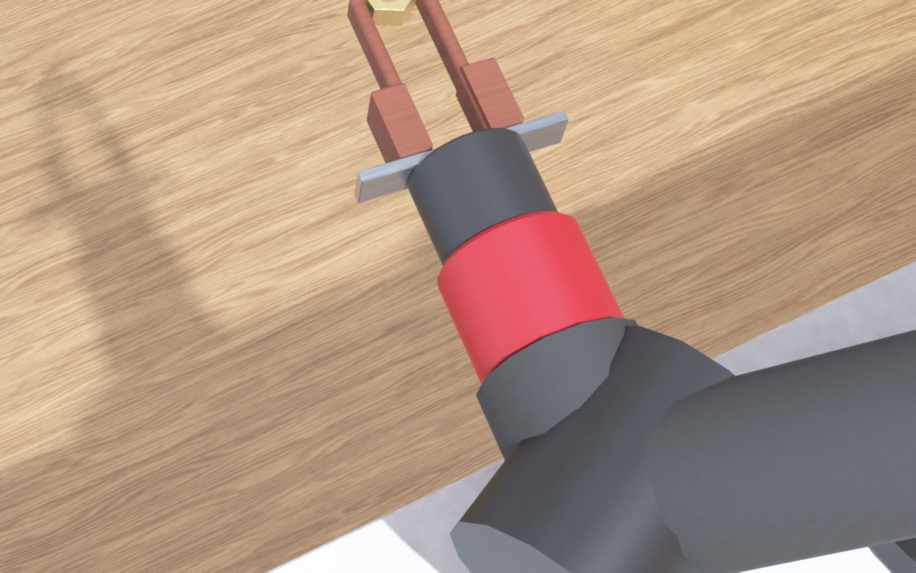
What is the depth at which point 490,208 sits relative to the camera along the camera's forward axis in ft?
2.751

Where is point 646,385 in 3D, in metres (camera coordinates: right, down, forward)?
(0.080, 0.042, 0.784)

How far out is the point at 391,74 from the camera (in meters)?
0.886

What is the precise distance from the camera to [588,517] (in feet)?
2.482

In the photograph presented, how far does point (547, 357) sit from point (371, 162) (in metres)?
1.272

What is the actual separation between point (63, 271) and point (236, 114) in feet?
0.872

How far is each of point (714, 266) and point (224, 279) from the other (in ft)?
1.727

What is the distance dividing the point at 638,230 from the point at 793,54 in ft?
0.975

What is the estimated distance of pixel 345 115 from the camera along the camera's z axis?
2.083 meters

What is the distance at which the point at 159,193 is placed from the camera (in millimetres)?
2036

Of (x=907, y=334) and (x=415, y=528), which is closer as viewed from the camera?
(x=907, y=334)

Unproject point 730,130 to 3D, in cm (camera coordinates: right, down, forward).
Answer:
(30.5, -17.4, 207.0)

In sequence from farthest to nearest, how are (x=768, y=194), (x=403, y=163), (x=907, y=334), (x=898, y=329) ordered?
(x=768, y=194) > (x=898, y=329) > (x=403, y=163) > (x=907, y=334)

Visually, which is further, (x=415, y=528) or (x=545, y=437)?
(x=415, y=528)

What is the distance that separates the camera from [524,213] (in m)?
0.839

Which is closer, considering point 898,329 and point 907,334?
point 907,334

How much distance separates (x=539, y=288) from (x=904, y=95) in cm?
137.5

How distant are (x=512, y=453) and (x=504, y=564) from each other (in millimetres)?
47

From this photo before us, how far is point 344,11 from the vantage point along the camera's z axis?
2.151 m

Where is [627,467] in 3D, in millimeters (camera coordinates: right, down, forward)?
(70, 75, 767)

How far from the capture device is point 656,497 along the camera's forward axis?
76.3 centimetres

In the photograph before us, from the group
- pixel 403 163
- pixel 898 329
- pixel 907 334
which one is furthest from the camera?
pixel 898 329

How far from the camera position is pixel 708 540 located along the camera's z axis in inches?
29.88
